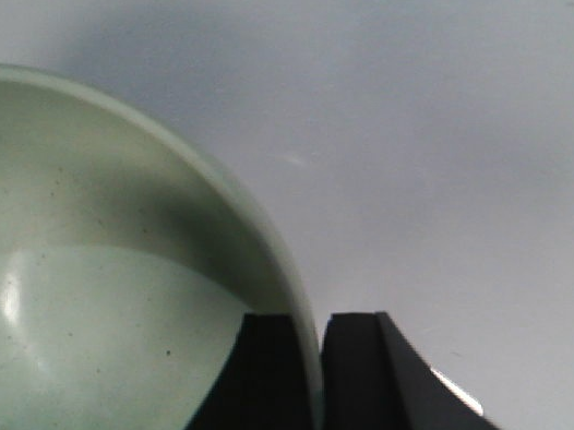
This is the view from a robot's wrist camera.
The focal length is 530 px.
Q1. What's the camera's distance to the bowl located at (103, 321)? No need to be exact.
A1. approx. 15 centimetres

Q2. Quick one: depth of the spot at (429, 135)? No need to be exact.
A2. approx. 18 centimetres

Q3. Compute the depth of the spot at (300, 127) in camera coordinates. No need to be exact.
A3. approx. 19 centimetres

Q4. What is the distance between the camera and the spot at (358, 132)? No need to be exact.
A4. approx. 18 centimetres

